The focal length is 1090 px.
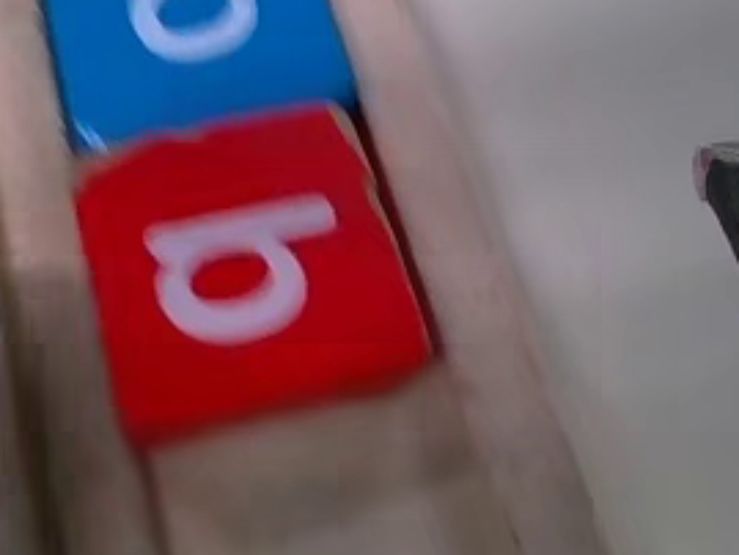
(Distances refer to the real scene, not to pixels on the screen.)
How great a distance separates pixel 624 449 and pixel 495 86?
1.73 inches

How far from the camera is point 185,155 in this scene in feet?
0.37

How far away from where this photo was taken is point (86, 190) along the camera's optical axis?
112mm

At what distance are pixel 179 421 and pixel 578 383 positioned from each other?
4.3cm

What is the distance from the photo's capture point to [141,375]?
0.10 m

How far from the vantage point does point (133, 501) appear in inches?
4.14

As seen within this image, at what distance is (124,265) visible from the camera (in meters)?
0.11

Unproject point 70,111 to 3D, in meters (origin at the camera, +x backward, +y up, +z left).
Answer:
(-0.115, 0.018, 0.033)

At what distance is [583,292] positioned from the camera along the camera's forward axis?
0.402 feet

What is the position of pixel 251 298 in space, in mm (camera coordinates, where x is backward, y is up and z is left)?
(-108, -2, 12)

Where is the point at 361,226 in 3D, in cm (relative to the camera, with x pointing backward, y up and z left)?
(-11.2, 0.5, 0.1)

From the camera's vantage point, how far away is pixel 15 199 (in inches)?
4.52

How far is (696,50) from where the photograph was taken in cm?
13.5

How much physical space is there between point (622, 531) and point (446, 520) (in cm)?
1.8

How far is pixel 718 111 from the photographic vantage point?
0.13 meters

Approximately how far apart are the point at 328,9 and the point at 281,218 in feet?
0.09

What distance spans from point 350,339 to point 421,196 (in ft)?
0.07

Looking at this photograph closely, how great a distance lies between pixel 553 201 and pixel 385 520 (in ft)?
0.14
